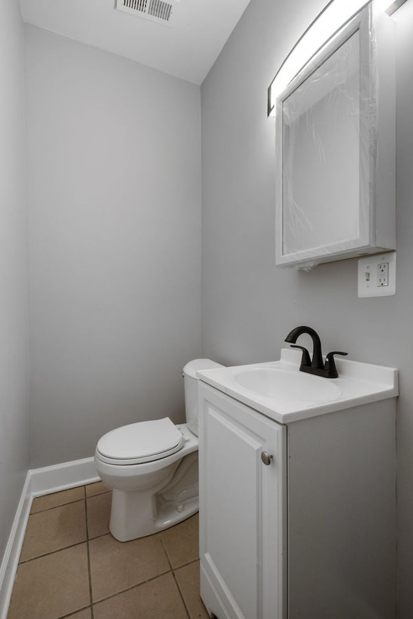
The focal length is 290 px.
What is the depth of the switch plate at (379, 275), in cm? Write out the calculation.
Edges: (376, 255), (376, 297)
True size ~ 13.3 cm
Size in the image = 297 - 255 = 42 px
Depth = focal length * true size / size in the image = 290 * 13.3 / 42 = 91.8 cm
